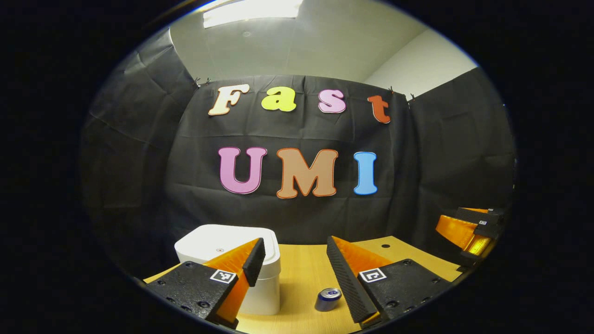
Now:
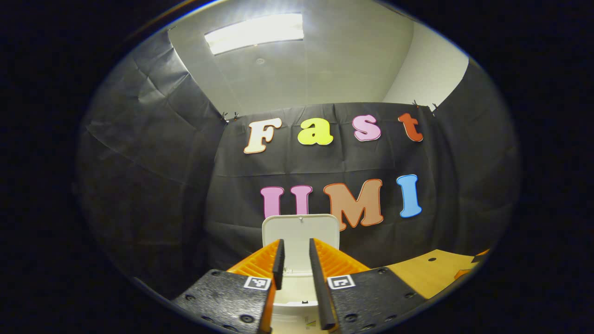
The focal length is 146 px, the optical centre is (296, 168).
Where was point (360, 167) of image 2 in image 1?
[318, 136]
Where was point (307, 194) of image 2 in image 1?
[261, 156]
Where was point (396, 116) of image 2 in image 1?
[366, 96]
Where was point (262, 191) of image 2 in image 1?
[220, 151]
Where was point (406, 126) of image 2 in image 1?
[374, 107]
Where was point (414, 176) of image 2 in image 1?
[373, 154]
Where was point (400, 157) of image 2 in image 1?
[361, 134]
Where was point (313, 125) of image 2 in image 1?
[278, 92]
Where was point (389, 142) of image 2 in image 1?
[352, 117]
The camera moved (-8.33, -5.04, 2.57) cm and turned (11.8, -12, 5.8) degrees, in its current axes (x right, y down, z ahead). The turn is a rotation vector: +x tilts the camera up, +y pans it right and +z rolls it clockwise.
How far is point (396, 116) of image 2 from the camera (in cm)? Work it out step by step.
Match in image 1: (366, 96)
Lens distortion: too large to triangulate
Depth by eye ≈ 80.1 cm
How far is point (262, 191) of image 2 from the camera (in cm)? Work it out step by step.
Match in image 1: (220, 151)
Lens distortion: too large to triangulate
Depth by eye ≈ 82.8 cm
